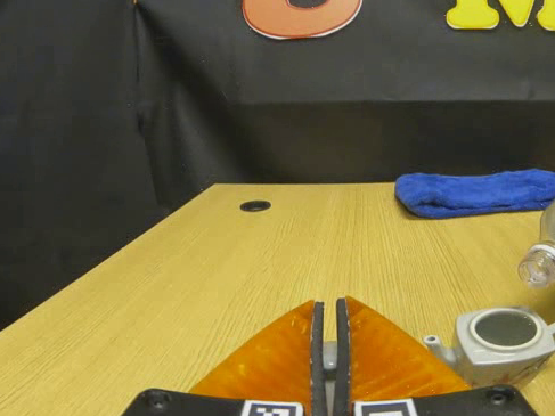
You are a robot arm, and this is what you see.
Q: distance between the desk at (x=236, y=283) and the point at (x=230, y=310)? 5.7 cm.
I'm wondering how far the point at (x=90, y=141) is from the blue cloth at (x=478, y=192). 80.8 cm.
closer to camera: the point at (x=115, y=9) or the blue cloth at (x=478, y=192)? The blue cloth at (x=478, y=192).
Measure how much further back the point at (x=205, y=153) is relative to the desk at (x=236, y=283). 45.9 cm.
